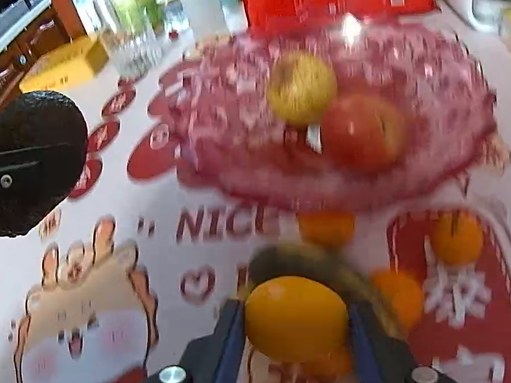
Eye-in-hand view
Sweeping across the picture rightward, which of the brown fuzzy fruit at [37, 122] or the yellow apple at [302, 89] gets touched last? the yellow apple
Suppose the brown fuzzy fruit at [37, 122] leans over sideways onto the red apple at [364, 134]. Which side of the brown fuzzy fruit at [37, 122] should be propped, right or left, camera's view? right
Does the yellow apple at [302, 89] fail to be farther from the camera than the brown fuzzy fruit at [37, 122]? no
